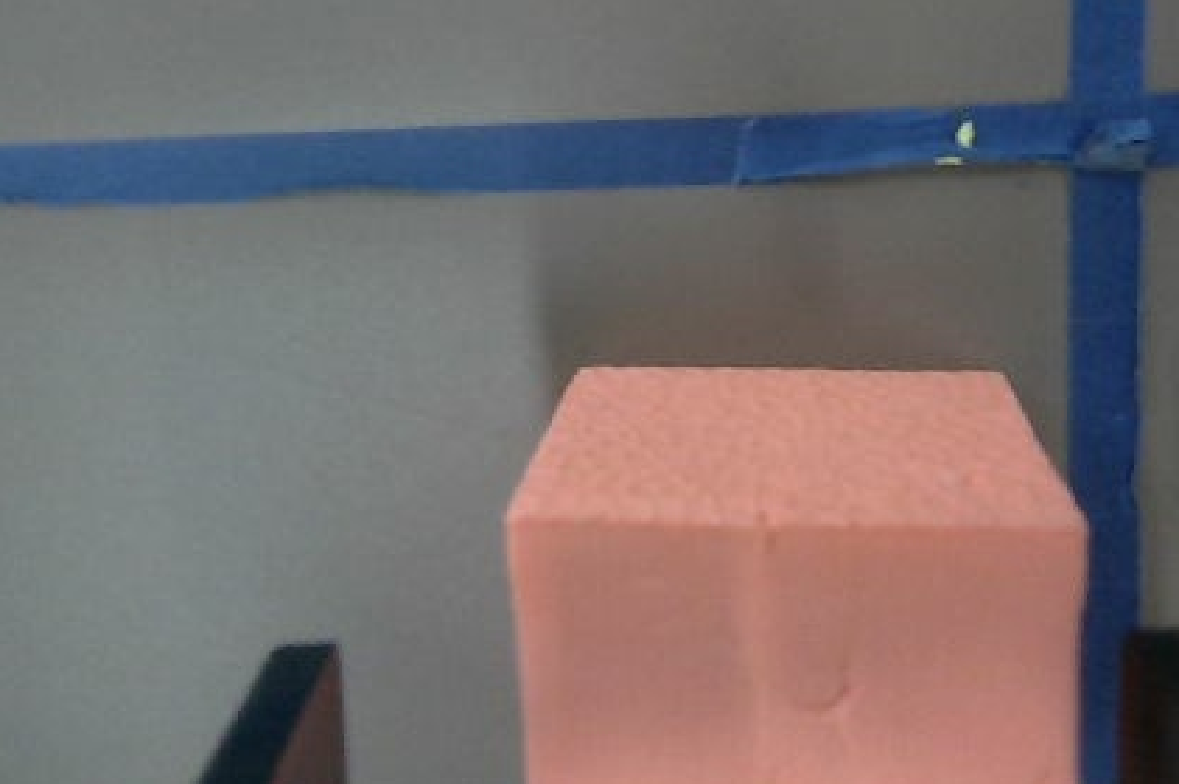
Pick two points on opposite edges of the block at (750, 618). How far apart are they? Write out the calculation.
Actual size ≈ 5.8 cm
Edges: (516, 618), (1079, 618)
Apparent size = 1079 − 516 = 563 px
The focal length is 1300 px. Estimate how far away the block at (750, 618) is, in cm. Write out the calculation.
Depth = focal length × actual size ÷ apparent size = 1300 × 5.8 ÷ 563 = 13.4 cm
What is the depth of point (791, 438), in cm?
15.4
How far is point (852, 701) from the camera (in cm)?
13.3
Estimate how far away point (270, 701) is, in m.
0.131
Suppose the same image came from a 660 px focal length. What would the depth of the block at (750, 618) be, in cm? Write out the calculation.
Depth = focal length × actual size ÷ apparent size = 660 × 5.8 ÷ 563 = 6.8 cm
